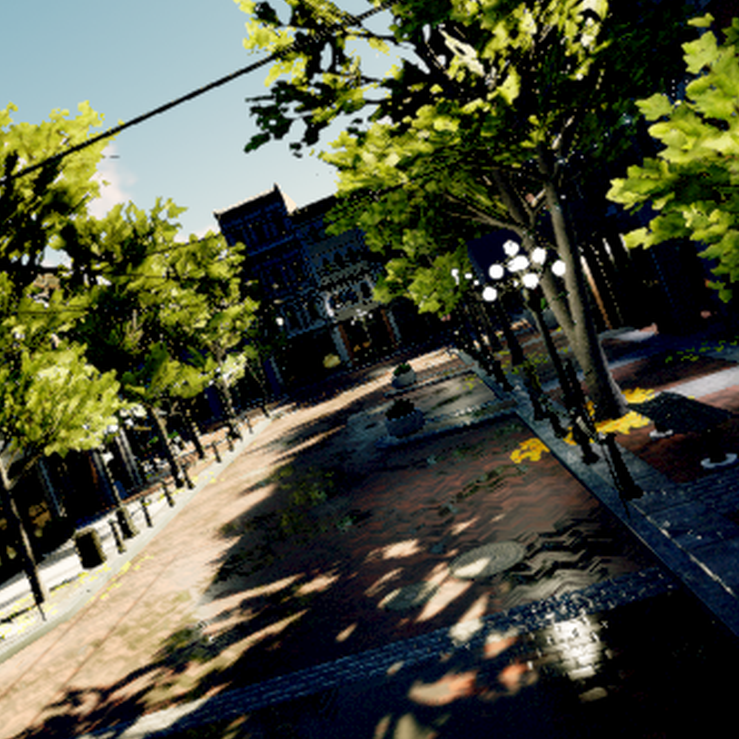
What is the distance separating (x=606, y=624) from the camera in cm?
737

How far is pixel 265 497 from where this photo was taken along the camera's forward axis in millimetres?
18636

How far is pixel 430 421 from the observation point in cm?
2002

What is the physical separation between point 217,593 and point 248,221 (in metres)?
42.9

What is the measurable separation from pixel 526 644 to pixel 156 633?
647cm

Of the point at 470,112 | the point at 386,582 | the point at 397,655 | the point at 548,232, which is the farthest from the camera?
the point at 548,232

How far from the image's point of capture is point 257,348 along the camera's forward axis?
4963 centimetres

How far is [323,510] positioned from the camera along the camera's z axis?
15205mm

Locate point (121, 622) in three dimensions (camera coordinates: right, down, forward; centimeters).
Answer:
(-448, 449, 1253)

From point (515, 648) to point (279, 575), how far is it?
555 centimetres

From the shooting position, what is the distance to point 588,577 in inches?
332

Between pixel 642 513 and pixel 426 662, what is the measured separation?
337 centimetres

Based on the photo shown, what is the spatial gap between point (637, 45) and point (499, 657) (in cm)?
763

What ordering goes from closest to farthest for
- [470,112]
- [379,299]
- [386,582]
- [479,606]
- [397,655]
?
[397,655] < [479,606] < [386,582] < [470,112] < [379,299]

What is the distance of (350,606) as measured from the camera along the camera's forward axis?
9827 mm

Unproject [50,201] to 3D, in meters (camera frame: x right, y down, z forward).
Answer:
(-7.30, -3.83, 15.19)

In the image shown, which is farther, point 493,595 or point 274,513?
point 274,513

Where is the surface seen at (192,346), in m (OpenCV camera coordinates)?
(-9.06, -1.22, 35.08)

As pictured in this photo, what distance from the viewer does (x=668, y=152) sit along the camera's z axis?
3461mm

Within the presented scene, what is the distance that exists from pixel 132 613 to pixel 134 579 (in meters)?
2.38

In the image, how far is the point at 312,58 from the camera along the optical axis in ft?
50.8

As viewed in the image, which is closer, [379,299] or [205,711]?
[205,711]

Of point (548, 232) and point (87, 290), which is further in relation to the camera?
point (87, 290)
